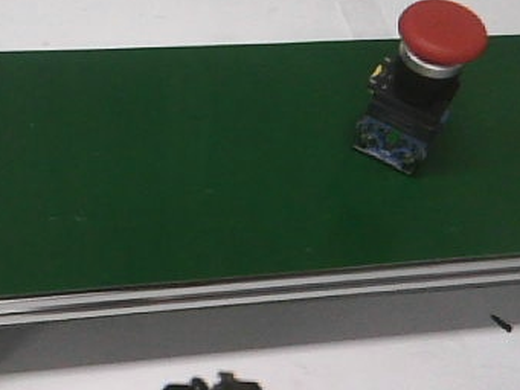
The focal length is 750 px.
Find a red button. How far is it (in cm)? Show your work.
Location: (441, 31)
Endpoints: (400, 31), (485, 31)
Size in pixels = 485 - 400 = 85 px
True size ≈ 3.6 cm
Depth = focal length · true size / size in pixels = 750 · 3.6 / 85 = 31.8 cm
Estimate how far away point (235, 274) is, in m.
0.33
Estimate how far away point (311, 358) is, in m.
0.39
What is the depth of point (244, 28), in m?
0.52
